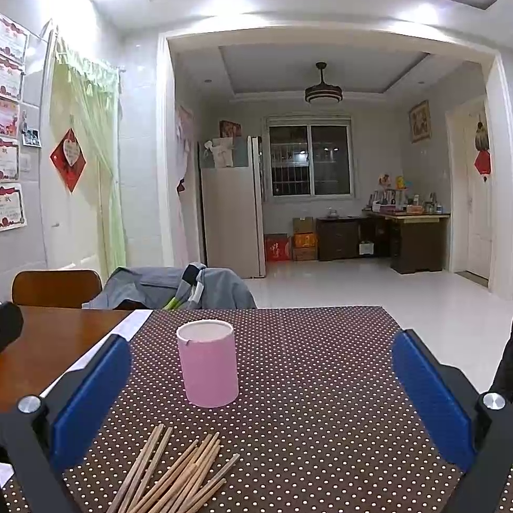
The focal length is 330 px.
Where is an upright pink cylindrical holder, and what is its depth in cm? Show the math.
Pixel: (208, 363)
Endpoints: (180, 366), (237, 360)
Size in pixels = sqrt((237 - 180)**2 + (366 - 360)**2) = 57 px
True size ~ 7.9 cm
Distance = focal length * true size / size in pixels = 330 * 7.9 / 57 = 45.7 cm
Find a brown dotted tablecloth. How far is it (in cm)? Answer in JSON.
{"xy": [313, 417], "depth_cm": 39.0}
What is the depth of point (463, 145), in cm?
304.2
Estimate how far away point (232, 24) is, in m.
2.123
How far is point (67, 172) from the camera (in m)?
1.771
